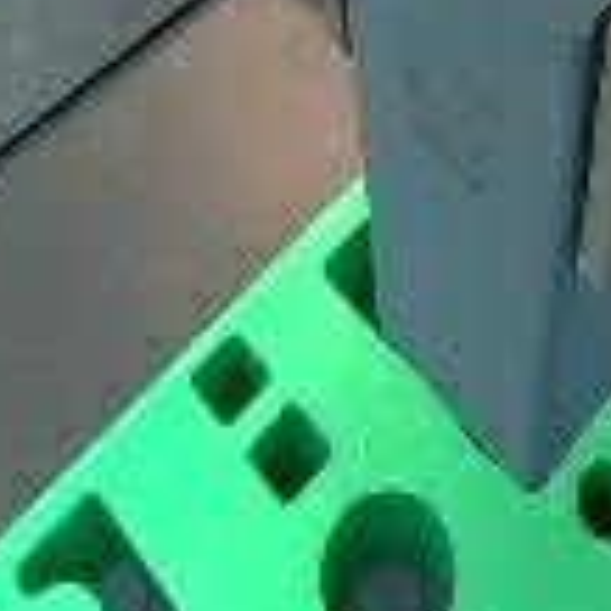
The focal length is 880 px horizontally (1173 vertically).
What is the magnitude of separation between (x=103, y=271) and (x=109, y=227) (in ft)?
0.075

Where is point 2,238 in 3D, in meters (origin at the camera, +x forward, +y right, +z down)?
(0.505, -0.162, -0.028)

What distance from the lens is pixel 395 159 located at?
158 millimetres

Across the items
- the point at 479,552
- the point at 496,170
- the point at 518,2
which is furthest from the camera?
the point at 479,552

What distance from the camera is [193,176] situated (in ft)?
1.672

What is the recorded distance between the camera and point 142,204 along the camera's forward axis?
50.5cm

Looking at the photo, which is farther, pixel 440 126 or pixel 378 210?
pixel 378 210

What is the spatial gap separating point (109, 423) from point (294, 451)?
0.101 m

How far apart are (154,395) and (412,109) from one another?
265 mm

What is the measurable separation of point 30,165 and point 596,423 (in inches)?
13.32

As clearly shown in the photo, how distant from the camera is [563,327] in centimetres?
14.8

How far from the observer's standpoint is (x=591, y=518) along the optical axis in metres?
0.379

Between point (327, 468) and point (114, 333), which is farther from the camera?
point (114, 333)

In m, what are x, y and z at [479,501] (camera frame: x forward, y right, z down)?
(0.351, 0.071, 0.060)

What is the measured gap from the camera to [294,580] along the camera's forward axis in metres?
0.346

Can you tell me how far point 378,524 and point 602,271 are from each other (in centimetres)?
25.9

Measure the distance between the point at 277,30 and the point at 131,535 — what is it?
28.0 cm

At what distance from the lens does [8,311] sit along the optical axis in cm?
48.3

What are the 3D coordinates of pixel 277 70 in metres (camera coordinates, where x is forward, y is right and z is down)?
(0.539, -0.016, -0.107)

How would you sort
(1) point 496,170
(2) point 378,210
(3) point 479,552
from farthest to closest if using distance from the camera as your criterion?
1. (3) point 479,552
2. (2) point 378,210
3. (1) point 496,170

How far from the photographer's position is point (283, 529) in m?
0.356

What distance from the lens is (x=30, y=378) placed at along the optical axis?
46.3 centimetres
